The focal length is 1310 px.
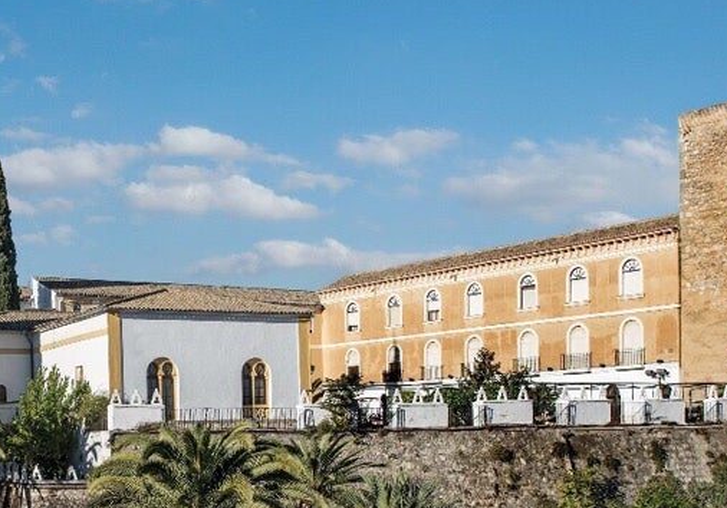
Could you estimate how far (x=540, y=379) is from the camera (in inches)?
1866

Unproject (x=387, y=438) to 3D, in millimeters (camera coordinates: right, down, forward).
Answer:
(635, 5312, 38155)

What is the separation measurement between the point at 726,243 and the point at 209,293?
18.1 meters

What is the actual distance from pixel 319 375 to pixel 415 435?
2079 centimetres

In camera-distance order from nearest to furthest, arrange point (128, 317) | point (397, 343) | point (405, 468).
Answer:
point (405, 468), point (128, 317), point (397, 343)

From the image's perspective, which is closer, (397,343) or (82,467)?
(82,467)

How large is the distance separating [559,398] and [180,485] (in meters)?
21.6

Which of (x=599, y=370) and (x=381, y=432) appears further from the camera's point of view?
(x=599, y=370)

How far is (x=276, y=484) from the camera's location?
28542 millimetres

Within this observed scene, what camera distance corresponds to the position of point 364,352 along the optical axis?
183ft

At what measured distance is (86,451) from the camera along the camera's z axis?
39003 mm

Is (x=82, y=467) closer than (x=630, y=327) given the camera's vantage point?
Yes

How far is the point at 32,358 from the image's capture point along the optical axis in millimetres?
50516

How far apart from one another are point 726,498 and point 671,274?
9.19 m

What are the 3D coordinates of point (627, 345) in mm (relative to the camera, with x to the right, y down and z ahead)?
(8947, 3140, 46791)

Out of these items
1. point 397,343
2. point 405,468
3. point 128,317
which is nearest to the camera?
point 405,468

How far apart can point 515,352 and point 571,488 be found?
12288mm

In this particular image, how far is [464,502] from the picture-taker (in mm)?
37968

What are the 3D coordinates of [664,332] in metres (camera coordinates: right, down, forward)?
(9.98, 2.63, 45.86)

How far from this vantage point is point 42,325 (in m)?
49.8

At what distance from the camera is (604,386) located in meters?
45.1

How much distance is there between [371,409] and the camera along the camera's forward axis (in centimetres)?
4191

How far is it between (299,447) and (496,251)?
71.3ft
